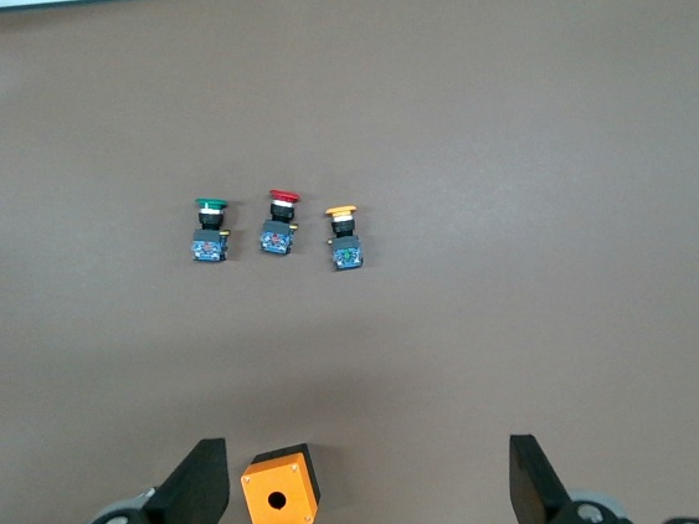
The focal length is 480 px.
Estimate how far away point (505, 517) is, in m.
0.64
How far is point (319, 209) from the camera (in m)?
0.63
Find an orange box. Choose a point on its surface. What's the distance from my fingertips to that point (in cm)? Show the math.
Where the fingertips would meet: at (368, 445), depth ≈ 16.4 cm
Orange box: at (278, 488), depth ≈ 57.6 cm
Forward = object depth - fingertip depth = 57.6 - 16.4 = 41.2 cm
Right of the fingertips ≈ -13.6 cm
Down from the fingertips ≈ 20.4 cm
Straight-line distance = √(forward² + right² + down²) = √(41.2² + (-13.6)² + 20.4²) = 47.9 cm
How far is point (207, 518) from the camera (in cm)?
13.4
